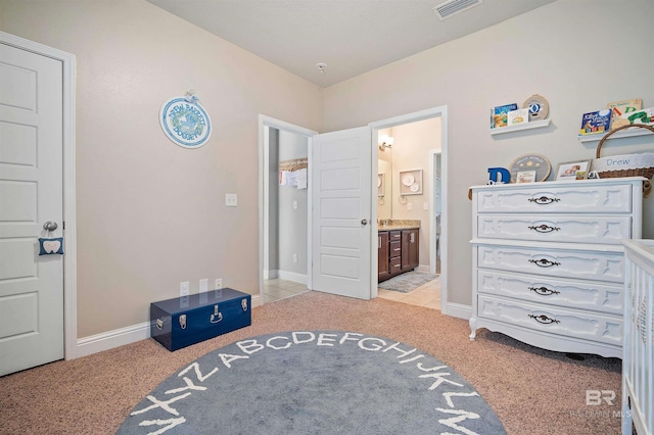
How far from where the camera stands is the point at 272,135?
482 cm

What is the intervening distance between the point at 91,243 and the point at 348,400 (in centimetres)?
206

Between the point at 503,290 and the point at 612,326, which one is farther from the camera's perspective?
the point at 503,290

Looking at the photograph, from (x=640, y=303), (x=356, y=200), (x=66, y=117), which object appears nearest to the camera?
(x=640, y=303)

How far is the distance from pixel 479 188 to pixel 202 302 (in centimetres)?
240

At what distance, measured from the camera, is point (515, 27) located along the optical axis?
105 inches

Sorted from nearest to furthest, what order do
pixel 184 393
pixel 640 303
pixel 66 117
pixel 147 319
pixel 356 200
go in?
pixel 640 303
pixel 184 393
pixel 66 117
pixel 147 319
pixel 356 200

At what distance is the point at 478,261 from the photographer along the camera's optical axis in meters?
2.41

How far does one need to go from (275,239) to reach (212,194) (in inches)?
79.8

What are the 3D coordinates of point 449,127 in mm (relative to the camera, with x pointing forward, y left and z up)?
(3061, -1212, 897)

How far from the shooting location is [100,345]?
224 centimetres

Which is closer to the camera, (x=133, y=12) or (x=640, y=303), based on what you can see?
(x=640, y=303)

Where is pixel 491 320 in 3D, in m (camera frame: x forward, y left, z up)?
(2.33, -1.24, -0.78)

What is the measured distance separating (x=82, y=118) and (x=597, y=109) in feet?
12.4

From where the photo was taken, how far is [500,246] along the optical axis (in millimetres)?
2299

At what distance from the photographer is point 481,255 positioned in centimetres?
239

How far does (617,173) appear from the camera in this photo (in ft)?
6.52

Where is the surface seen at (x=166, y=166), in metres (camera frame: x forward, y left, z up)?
(2.61, 1.36, 0.43)

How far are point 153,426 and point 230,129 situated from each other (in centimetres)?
248

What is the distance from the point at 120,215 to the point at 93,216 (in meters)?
0.17

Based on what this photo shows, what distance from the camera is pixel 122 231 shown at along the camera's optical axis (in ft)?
7.75

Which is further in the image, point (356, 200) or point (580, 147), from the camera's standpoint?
point (356, 200)

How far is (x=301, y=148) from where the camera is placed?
452 centimetres
